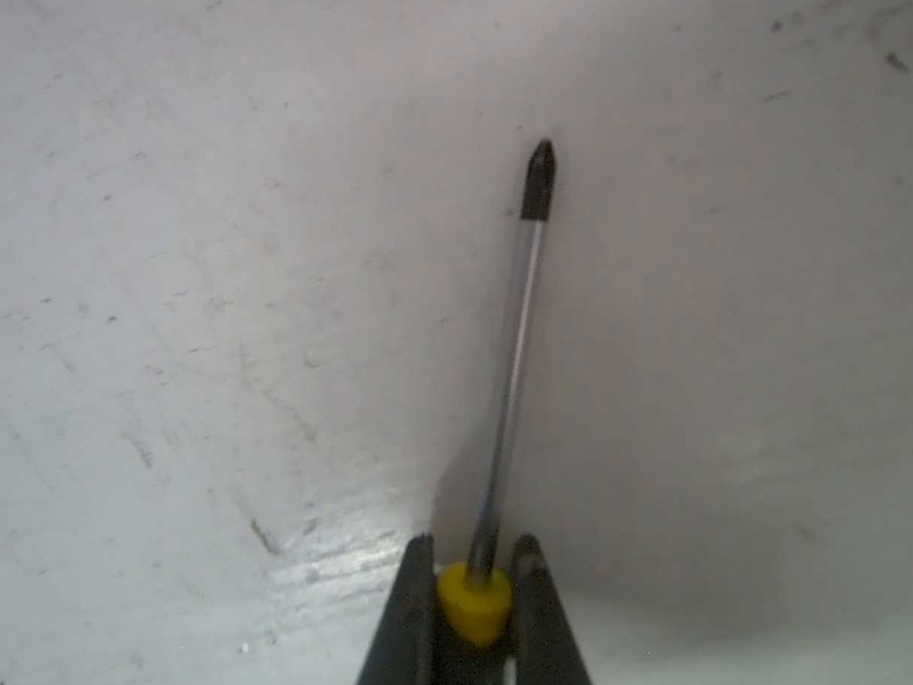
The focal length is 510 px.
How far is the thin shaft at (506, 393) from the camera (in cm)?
8.2
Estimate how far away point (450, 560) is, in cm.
9.9
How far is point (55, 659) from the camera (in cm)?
11.4
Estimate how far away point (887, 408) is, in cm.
8.4
